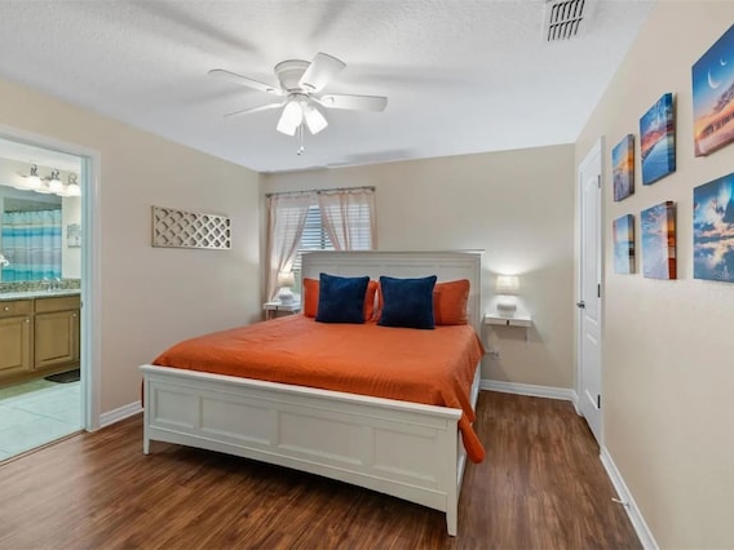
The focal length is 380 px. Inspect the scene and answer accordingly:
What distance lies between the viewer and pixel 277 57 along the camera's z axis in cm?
211

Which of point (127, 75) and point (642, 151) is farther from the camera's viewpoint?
point (127, 75)

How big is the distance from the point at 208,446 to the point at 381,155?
3.17m

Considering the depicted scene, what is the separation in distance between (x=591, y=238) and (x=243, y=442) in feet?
9.53

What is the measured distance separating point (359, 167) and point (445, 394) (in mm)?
3207

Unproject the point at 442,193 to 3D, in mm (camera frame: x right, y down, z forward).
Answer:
(809, -888, 4158)

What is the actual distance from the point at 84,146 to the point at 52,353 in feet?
8.82

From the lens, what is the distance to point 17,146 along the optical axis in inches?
133

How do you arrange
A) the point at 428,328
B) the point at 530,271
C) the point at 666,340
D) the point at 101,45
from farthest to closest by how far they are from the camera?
1. the point at 530,271
2. the point at 428,328
3. the point at 101,45
4. the point at 666,340

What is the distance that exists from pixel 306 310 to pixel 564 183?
111 inches

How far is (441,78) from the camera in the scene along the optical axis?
240 cm

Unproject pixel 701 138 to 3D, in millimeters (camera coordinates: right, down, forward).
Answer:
(1112, -456, 1326)

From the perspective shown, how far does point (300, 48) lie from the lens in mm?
2033

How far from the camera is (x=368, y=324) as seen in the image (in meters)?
3.48

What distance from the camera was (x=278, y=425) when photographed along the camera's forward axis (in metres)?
2.19

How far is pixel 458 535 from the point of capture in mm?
1841

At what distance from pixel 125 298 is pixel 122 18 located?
2.15 meters

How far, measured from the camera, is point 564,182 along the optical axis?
376cm

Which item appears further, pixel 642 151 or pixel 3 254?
pixel 3 254

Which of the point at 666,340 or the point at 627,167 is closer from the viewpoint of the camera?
the point at 666,340

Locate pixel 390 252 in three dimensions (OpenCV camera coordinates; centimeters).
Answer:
(25, -25, 416)

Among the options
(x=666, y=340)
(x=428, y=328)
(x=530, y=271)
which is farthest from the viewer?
(x=530, y=271)

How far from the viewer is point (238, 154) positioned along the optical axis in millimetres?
4022
